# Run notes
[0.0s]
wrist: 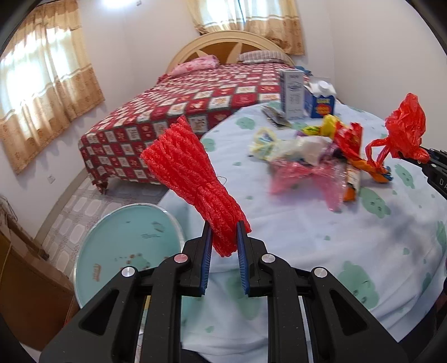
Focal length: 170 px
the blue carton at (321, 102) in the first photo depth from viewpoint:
362 mm
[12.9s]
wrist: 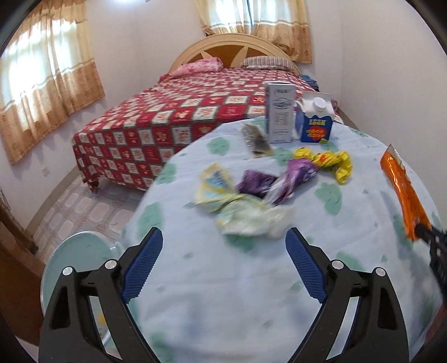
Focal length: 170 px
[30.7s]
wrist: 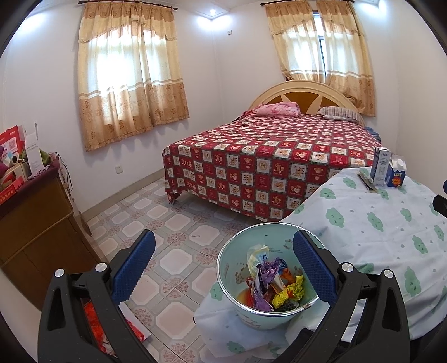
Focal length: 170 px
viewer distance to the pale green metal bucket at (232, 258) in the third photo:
367 mm
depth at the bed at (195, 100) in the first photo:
679 mm
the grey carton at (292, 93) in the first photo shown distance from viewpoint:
357 mm
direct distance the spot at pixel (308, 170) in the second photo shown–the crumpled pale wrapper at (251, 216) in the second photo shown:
126 mm
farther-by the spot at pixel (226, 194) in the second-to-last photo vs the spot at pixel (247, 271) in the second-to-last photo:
53 mm
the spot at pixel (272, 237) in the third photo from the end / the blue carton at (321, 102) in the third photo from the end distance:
384 mm
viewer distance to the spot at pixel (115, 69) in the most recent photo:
1346 mm
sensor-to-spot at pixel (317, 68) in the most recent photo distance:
1912 mm
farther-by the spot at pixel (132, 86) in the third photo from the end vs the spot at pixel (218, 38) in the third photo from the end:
431 mm
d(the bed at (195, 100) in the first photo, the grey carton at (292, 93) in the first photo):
453 mm
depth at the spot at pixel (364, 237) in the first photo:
153 mm
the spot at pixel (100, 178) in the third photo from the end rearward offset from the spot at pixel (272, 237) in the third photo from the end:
987 mm
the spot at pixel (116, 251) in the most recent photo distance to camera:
1110 mm
